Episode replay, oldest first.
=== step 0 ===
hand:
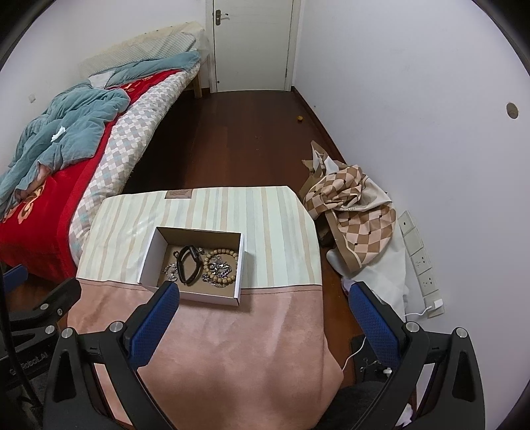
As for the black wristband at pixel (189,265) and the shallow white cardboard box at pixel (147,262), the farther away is the black wristband.
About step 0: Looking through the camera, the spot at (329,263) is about 869 mm away.
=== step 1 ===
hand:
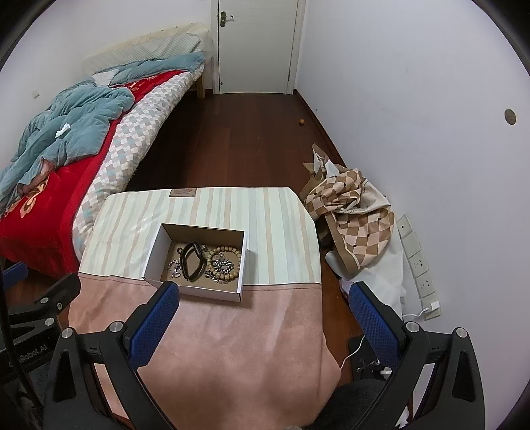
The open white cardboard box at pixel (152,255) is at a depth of 337 mm.
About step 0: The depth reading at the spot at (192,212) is 459 mm.
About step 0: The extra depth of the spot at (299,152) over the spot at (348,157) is 192 mm.
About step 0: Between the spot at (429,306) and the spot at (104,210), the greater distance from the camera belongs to the spot at (429,306).
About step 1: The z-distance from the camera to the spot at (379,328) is 71 mm.
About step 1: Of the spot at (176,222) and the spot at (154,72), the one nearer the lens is the spot at (176,222).
